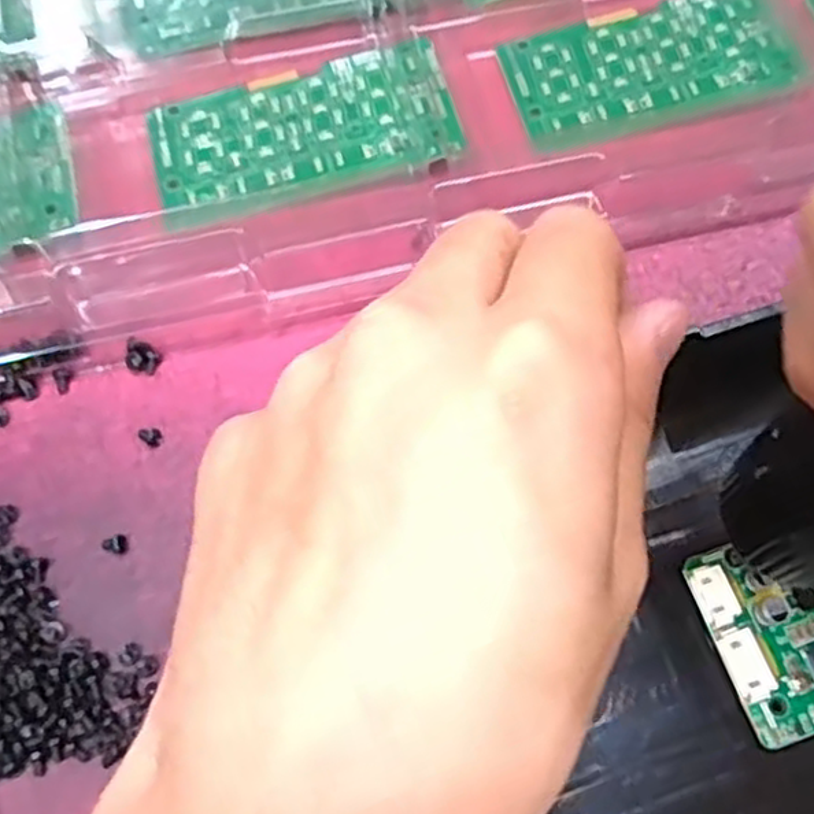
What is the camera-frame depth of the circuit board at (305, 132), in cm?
28.3
